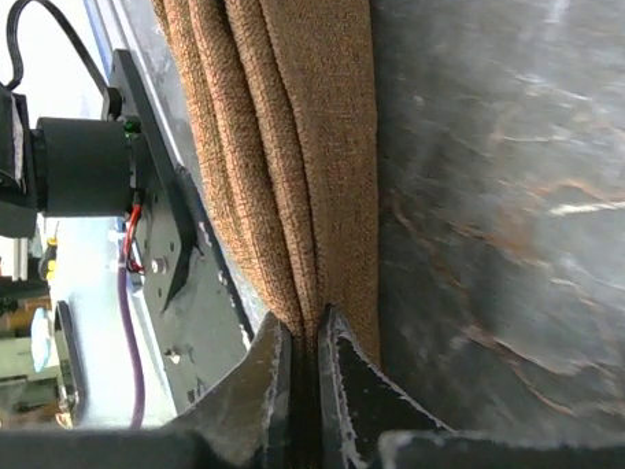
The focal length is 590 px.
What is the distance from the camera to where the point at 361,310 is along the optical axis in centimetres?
15.6

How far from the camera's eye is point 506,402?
140 millimetres

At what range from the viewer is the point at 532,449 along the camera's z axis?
3.3 cm

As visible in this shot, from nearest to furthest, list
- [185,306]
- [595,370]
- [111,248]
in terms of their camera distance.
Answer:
[595,370] → [185,306] → [111,248]

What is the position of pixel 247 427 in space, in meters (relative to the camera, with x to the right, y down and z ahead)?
(-0.009, 0.025, 0.077)

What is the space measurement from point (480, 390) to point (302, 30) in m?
0.102

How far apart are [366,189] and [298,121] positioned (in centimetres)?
3.1

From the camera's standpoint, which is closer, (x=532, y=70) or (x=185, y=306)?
(x=532, y=70)

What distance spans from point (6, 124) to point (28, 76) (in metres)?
0.370

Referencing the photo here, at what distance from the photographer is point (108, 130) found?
0.368 meters

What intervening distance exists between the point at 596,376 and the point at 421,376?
0.184ft

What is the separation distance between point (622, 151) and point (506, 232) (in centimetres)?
3.3

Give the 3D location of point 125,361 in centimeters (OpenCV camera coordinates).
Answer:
(-15.4, 10.5, 48.5)

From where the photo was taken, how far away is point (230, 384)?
0.312ft

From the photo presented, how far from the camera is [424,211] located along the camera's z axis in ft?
0.540

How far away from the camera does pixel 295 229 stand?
0.136 metres

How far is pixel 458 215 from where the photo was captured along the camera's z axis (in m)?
0.153

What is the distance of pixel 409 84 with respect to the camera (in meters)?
0.169

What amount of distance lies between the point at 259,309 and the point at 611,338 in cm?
16.7

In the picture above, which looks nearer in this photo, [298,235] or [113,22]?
[298,235]

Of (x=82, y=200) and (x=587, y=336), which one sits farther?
(x=82, y=200)

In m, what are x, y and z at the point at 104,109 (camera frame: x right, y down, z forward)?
(-0.150, -0.090, 0.432)

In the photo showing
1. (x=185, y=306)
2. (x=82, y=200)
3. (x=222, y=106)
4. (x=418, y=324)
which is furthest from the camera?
(x=82, y=200)
